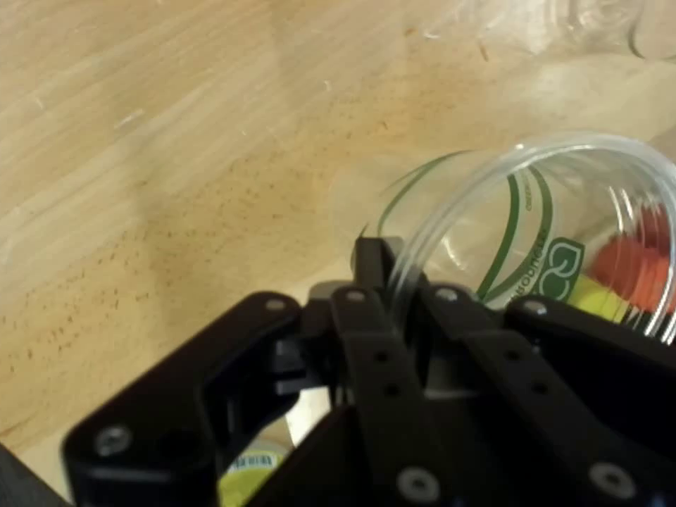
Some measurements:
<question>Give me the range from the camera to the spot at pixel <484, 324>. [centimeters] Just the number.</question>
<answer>12</answer>
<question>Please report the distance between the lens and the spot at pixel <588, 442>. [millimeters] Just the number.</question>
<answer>78</answer>
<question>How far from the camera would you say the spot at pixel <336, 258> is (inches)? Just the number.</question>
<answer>12</answer>
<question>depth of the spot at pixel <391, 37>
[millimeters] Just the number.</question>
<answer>279</answer>
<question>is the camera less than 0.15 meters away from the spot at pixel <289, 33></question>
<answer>No</answer>
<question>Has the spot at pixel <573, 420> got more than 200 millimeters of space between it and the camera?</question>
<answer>No</answer>
